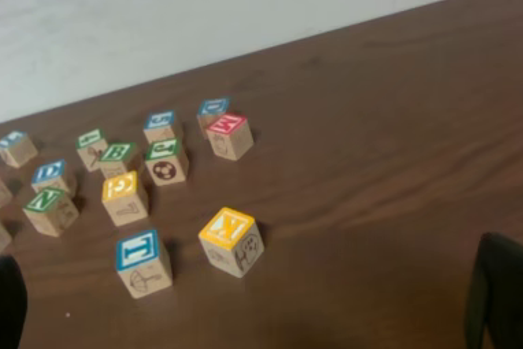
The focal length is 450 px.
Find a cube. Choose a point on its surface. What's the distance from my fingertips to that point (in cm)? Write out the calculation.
Where the fingertips would meet: at (234, 286), depth ≈ 9.5 cm
Cube: at (232, 241), depth ≈ 29.0 cm
Forward = object depth − fingertip depth = 29.0 − 9.5 = 19.5 cm
Right of the fingertips ≈ -0.2 cm
Down from the fingertips ≈ 4.2 cm
Straight-line distance = √(forward² + right² + down²) = √(19.5² + (-0.2)² + 4.2²) = 19.9 cm
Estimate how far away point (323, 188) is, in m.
0.35
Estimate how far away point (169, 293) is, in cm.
30.7
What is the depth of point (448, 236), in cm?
28.6
